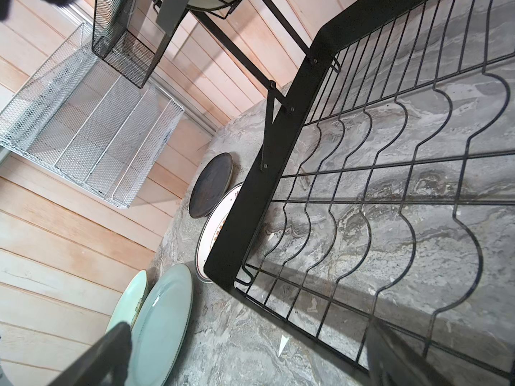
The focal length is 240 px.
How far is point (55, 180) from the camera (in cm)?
65.6
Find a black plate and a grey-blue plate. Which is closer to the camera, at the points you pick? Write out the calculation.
Black plate: at (212, 182), depth ≈ 60.4 cm
Grey-blue plate: at (160, 327), depth ≈ 45.7 cm
Compare the depths: 45.7 < 60.4
Answer: grey-blue plate
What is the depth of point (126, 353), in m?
0.09
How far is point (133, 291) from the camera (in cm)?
64.4
